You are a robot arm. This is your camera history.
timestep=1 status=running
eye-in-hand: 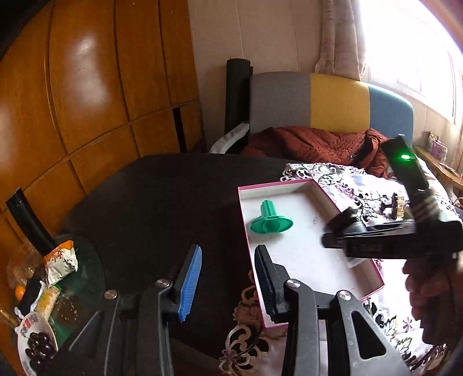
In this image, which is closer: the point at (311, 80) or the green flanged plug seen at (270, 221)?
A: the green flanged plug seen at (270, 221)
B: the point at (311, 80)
A
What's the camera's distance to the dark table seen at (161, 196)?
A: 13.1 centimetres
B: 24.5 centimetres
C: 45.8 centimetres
C
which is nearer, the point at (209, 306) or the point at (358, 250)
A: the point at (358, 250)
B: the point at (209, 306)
A
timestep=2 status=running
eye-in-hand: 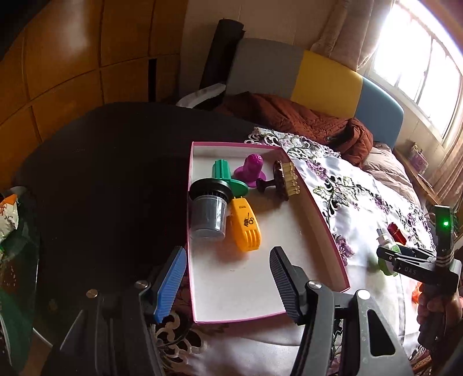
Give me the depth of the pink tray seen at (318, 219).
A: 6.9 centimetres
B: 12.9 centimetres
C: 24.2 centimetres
C
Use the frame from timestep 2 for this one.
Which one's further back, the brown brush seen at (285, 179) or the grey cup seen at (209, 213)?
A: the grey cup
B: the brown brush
B
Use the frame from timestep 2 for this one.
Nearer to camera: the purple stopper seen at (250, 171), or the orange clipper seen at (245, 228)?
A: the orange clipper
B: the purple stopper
A
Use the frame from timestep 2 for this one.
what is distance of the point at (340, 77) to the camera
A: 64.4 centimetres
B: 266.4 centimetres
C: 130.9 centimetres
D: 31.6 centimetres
A
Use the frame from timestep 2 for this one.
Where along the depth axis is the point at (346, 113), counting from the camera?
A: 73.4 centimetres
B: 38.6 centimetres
A
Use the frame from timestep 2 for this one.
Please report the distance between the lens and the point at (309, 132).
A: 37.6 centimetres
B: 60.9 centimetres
B
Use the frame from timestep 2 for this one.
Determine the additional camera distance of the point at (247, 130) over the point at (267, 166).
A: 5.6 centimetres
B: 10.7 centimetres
B
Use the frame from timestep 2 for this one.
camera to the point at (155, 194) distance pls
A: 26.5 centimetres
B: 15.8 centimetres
A
